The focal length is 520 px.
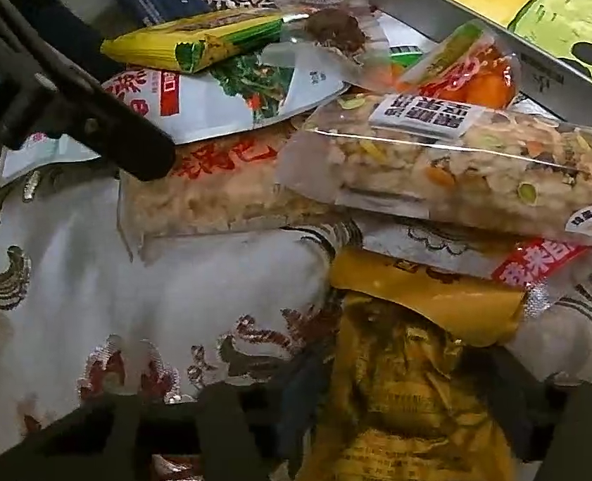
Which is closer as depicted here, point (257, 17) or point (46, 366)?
point (46, 366)

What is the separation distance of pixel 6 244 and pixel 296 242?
136mm

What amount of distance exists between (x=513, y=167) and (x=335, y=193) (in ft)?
0.194

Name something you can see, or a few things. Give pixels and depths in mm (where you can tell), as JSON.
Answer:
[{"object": "crumpled golden packet", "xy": [404, 425], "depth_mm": 132}, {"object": "shallow silver box", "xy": [537, 79], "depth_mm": 218}, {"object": "clear nut bar", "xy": [488, 170]}, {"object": "yellow packet", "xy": [200, 41], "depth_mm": 208}]

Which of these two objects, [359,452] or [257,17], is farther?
[257,17]

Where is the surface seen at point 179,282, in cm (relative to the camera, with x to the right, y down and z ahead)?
(-4.3, 1.5, 18.9)

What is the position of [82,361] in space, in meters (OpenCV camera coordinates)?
(-0.083, 0.045, 0.187)

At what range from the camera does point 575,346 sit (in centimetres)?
14.4

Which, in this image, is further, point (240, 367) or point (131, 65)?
point (131, 65)

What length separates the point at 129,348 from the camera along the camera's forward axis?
0.607 ft

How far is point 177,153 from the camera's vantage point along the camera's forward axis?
195 millimetres

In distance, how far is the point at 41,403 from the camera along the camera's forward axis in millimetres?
180

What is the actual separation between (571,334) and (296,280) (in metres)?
0.094

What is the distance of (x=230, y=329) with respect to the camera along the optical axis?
7.05 inches

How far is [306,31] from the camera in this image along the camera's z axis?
22.7cm

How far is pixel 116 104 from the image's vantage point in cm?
15.9

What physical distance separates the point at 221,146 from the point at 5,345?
0.400 ft

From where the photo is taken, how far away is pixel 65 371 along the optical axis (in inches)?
7.31
